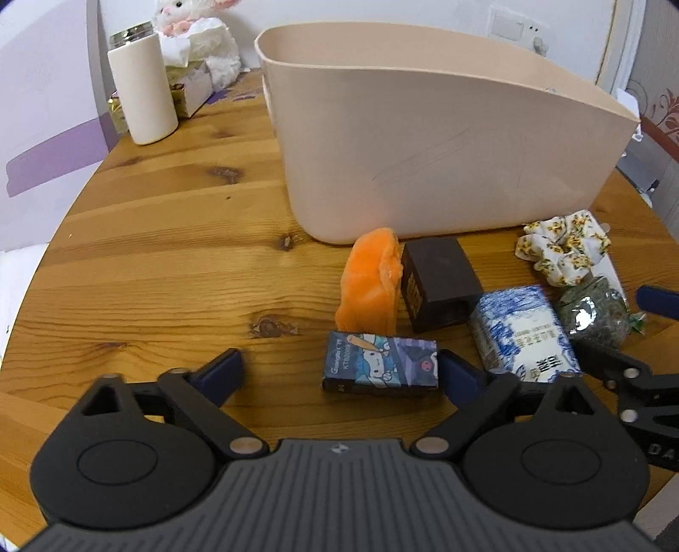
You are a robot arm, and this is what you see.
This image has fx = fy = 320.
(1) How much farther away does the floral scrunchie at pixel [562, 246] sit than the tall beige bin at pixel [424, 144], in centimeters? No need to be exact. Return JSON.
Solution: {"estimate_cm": 5}
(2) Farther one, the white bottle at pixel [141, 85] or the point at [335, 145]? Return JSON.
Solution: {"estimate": "white bottle at pixel [141, 85]"}
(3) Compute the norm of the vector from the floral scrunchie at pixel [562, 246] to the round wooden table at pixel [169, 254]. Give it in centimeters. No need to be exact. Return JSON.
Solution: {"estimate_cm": 28}
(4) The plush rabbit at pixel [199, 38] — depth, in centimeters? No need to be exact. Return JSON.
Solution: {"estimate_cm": 33}
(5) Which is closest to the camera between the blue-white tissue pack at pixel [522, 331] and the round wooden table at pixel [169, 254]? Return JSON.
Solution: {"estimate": "blue-white tissue pack"}
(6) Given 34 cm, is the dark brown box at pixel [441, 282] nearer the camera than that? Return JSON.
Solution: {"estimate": true}
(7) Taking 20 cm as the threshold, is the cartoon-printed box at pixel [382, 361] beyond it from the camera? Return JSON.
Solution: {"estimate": false}
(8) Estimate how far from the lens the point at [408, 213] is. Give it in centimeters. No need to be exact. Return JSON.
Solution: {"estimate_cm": 18}
